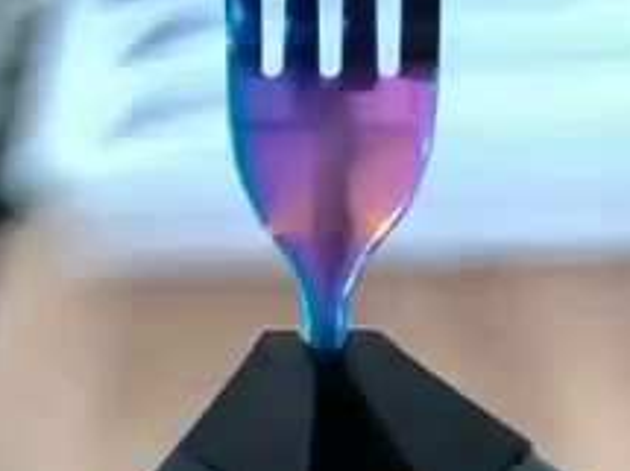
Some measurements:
From the camera, how far is the iridescent fork seen at (x=335, y=153) in cm?

Around 10 cm.

Depth to point (x=89, y=381), please. In cm, please.

Around 30 cm.

Check: point (x=145, y=141) nearer than 26 cm to camera?

No.

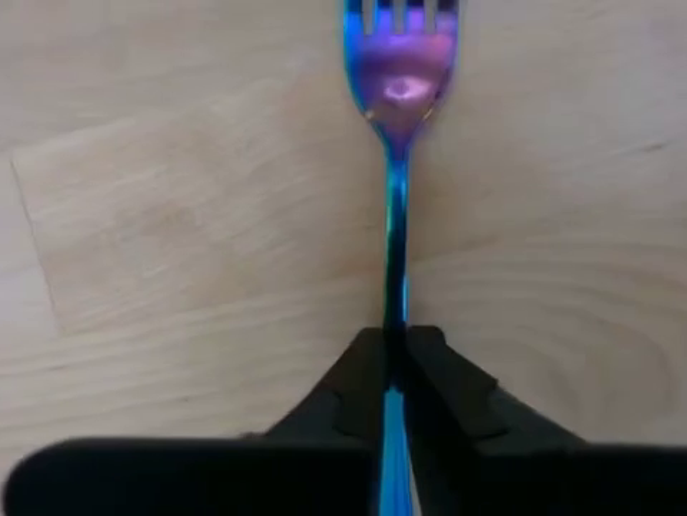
From the camera, how far is the rainbow fork seen at (x=400, y=78) in cm?

Around 9 cm.

Depth to point (x=337, y=231), please. In cm, please.

Around 10 cm.

Check: point (x=216, y=111) nearer than 7 cm to camera?

No.

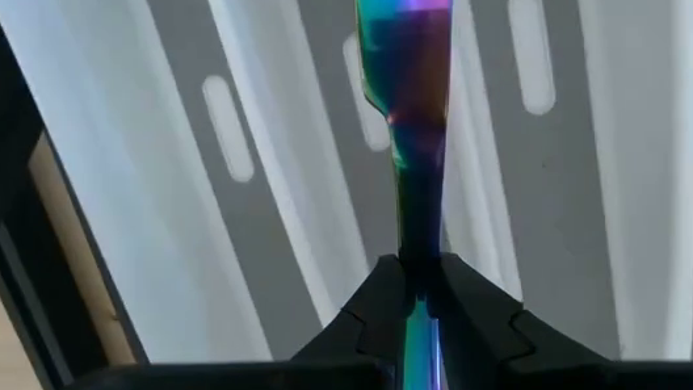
From the camera, how far is point (x=13, y=141) in cm?

Around 14 cm.

Depth to the iridescent knife seen at (x=407, y=121), please. In cm, please.

Around 8 cm.

Check: point (x=150, y=40) nearer than 22 cm to camera?

Yes.

